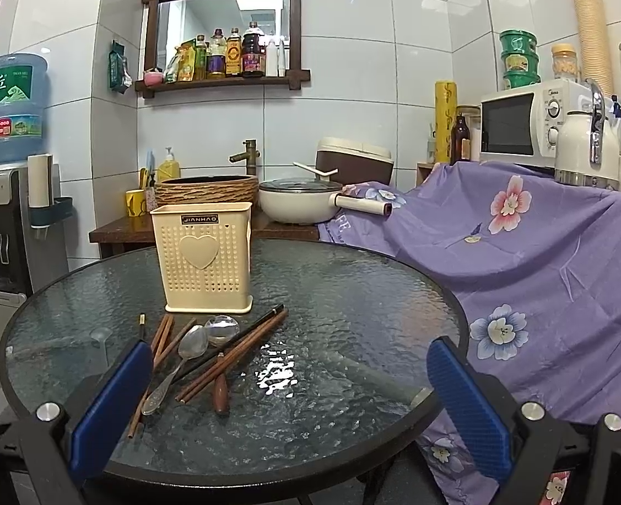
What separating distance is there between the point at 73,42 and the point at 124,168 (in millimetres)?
600

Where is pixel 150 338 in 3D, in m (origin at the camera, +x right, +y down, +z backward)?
(-0.214, 0.118, -0.412)

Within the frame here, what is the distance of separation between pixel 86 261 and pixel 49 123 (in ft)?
1.85

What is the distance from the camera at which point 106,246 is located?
1.09m

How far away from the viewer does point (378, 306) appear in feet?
1.75

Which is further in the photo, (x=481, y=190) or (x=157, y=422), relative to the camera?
(x=481, y=190)

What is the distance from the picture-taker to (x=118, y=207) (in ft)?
4.02

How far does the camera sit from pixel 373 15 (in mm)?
1277

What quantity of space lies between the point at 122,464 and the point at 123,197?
1.30m

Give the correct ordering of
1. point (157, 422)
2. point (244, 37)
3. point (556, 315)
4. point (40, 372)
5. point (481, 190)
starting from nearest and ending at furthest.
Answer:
1. point (157, 422)
2. point (40, 372)
3. point (556, 315)
4. point (481, 190)
5. point (244, 37)

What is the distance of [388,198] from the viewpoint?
3.402 ft

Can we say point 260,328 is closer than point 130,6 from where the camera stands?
Yes

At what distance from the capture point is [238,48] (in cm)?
121.0

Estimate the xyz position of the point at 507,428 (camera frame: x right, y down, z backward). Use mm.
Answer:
(50, 44, -66)

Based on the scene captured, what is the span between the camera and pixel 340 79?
1.36 metres

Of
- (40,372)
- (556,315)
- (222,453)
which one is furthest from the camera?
(556,315)

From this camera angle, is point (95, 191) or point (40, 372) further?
point (95, 191)

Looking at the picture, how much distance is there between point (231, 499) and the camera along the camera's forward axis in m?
0.20

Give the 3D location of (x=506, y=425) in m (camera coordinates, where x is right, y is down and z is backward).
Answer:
(0.050, 0.043, -0.066)

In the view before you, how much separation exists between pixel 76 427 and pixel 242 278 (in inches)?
16.81

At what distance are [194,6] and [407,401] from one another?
1695 mm

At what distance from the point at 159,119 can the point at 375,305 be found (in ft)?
4.35

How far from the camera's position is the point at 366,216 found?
1.02 meters
